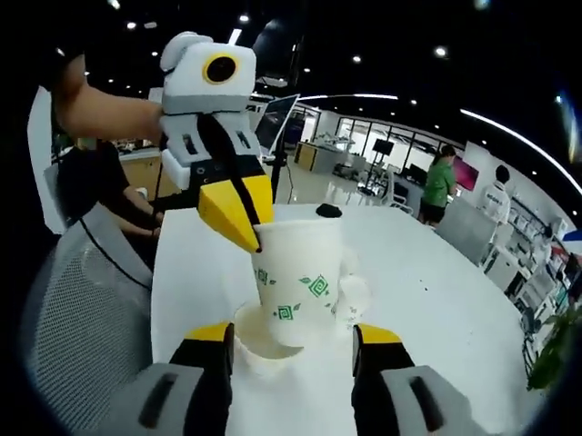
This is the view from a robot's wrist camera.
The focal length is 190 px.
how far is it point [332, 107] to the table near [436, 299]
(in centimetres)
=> My estimate is 632.0 cm.
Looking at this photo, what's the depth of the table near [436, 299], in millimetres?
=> It's roughly 384 mm from the lens.
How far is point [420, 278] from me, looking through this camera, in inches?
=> Around 17.9 in.
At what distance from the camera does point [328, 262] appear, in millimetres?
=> 111 mm or so.
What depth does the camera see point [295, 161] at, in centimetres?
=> Looks like 527.7 cm.
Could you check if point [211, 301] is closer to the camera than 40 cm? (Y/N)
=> Y
